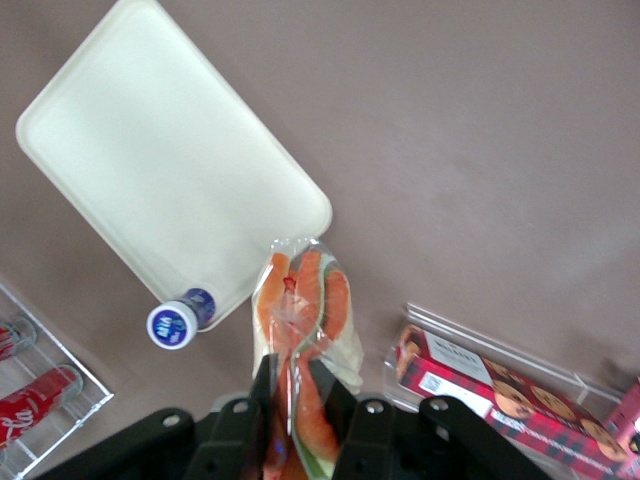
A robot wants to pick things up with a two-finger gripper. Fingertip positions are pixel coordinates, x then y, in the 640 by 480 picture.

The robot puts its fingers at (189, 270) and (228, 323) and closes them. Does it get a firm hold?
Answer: No

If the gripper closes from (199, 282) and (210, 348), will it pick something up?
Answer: No

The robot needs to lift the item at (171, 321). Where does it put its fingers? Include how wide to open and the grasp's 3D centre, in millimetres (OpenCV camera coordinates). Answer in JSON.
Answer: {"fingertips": [[162, 294], [200, 342]], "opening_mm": 76, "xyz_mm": [-178, 98, 479]}

